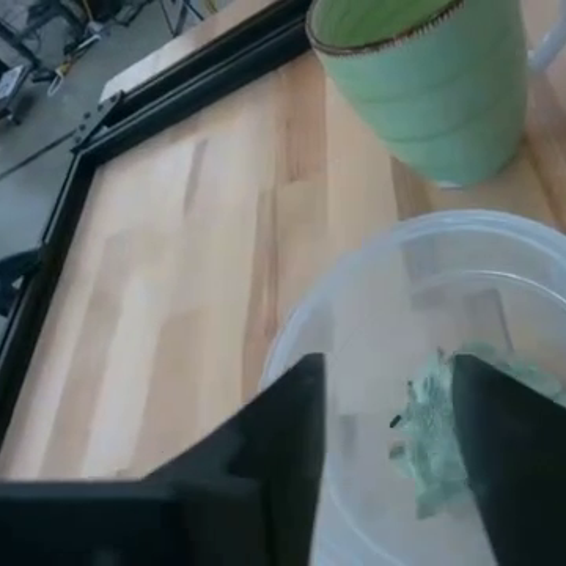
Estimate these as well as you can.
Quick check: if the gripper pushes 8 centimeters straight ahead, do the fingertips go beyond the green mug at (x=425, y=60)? no
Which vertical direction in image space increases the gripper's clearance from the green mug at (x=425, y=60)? down
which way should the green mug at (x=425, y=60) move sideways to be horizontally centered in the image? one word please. left
